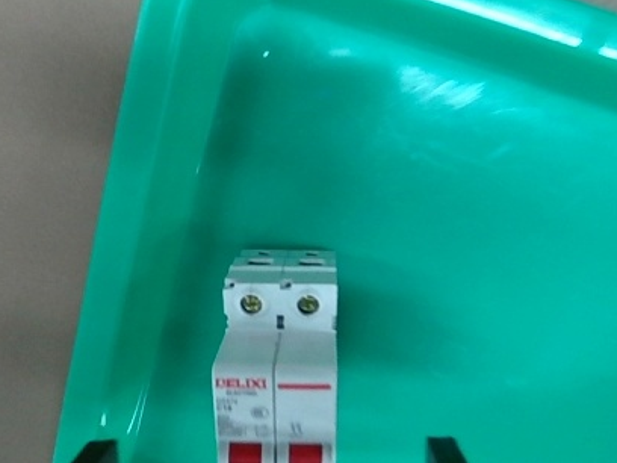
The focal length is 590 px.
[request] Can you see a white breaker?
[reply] yes
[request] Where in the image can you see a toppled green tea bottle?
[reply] toppled green tea bottle not found
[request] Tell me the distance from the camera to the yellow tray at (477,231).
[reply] not in frame
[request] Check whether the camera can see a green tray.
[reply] yes
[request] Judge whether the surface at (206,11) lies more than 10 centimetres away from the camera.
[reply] yes
